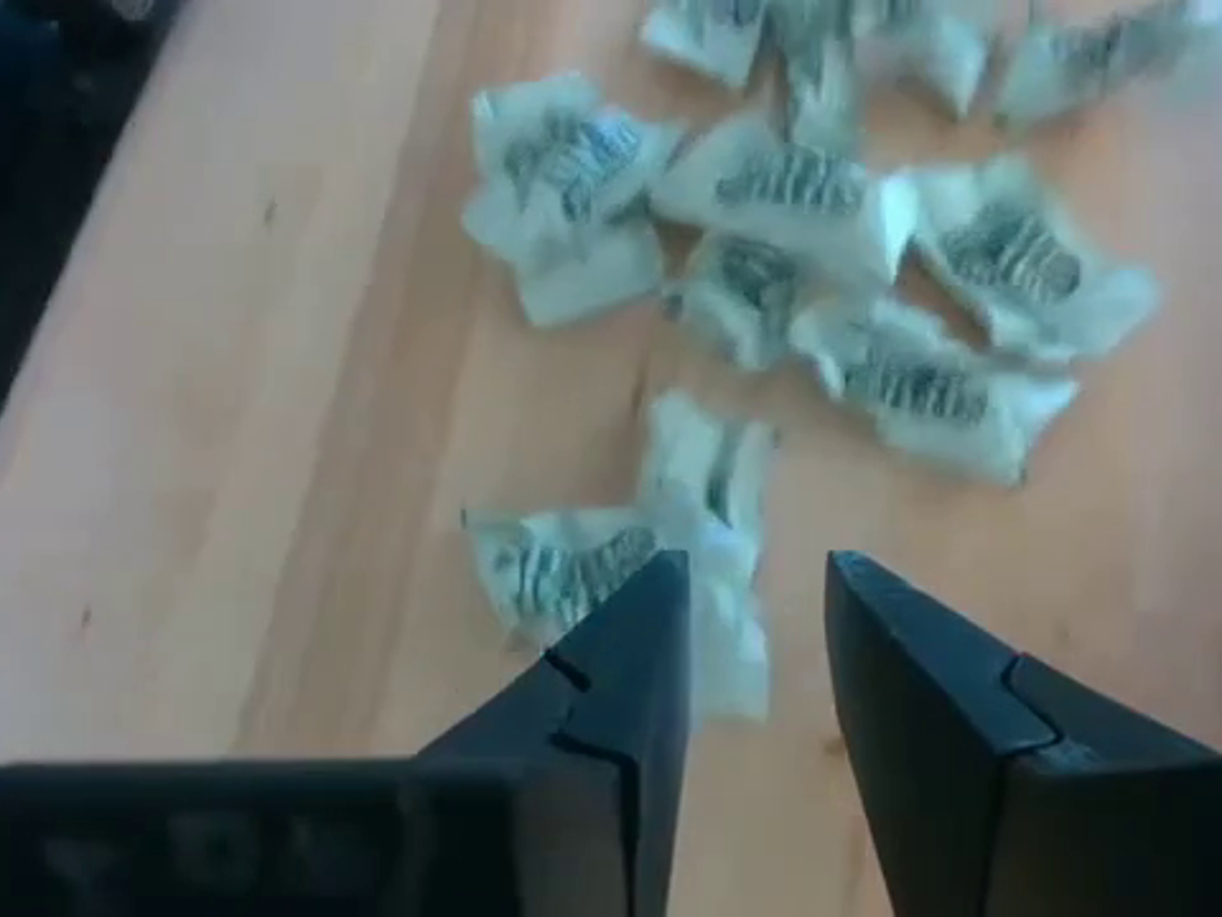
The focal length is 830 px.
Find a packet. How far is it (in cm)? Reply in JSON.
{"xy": [1062, 301], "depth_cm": 16.5}
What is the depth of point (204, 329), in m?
0.175
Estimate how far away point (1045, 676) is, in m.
0.073
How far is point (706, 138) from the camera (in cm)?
18.0
